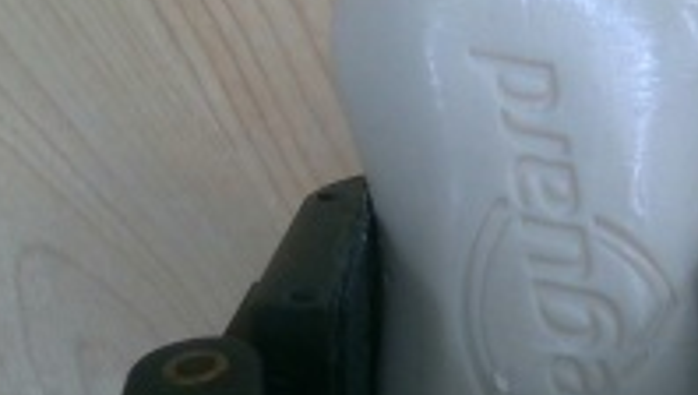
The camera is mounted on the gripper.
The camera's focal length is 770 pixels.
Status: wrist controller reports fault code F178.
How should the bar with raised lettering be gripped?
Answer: Hold it firmly but gently by its sides, as its smooth surface could slip.
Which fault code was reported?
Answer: The wrist controller reported fault code F178.
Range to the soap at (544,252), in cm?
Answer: Somewhere near 7.1cm.
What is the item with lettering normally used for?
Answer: Washing hands and body
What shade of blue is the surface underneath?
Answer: It's not blue; it's pale brown.
